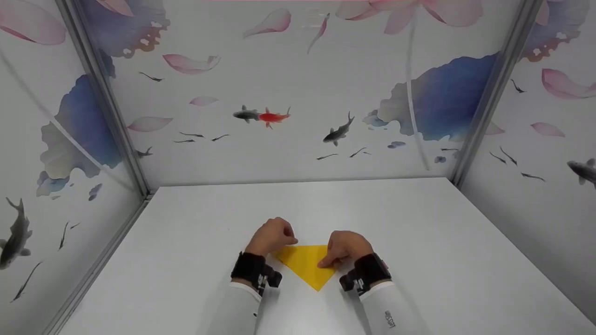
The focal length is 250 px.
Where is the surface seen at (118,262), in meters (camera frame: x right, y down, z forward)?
(-0.454, 0.247, 0.642)

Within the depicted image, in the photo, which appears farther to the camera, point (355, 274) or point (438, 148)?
point (438, 148)

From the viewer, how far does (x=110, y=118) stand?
771mm

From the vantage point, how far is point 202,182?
3.139 ft

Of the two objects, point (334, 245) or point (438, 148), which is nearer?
point (334, 245)

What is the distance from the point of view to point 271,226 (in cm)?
60.4

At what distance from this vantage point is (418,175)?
978 mm

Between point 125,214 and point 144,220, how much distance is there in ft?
0.50

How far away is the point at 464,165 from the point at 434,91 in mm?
326

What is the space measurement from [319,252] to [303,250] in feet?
0.15

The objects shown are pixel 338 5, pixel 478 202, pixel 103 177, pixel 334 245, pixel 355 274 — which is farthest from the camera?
pixel 478 202

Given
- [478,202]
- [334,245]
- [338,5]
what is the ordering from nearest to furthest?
[334,245] → [338,5] → [478,202]

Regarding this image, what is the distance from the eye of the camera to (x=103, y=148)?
761mm

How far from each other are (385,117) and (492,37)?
36.3 cm

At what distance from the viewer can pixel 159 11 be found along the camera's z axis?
0.66 meters

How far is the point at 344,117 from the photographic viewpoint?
2.799 ft

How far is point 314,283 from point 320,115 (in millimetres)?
518

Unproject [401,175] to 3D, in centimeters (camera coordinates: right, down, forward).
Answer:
(42.7, 3.2, 97.6)

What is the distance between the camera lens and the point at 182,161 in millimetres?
906

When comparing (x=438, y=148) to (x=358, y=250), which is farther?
(x=438, y=148)

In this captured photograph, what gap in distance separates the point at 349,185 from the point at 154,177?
73.7 centimetres

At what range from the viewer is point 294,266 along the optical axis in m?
0.64

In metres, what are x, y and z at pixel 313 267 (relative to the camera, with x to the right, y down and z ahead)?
(0.050, 0.255, 0.630)
